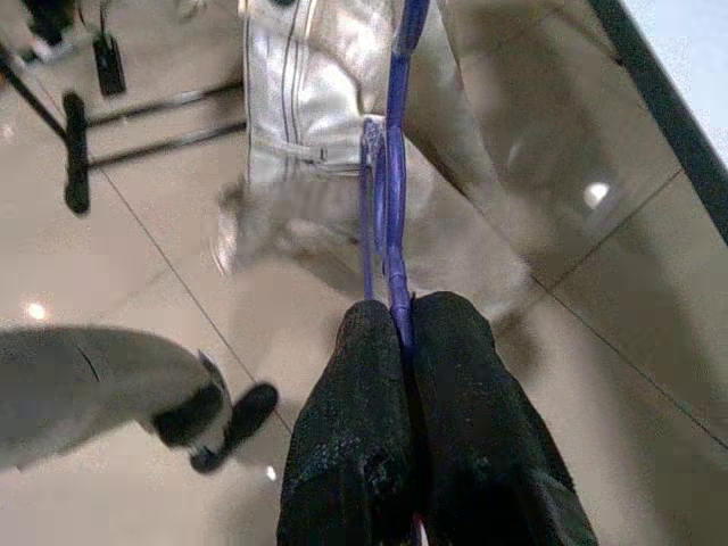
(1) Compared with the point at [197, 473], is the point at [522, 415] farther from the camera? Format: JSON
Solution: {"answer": false}
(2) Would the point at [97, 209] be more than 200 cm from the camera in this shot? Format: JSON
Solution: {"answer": false}
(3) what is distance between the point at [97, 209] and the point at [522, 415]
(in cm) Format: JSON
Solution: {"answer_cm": 124.0}
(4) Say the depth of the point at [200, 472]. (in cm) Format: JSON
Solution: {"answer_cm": 81.3}
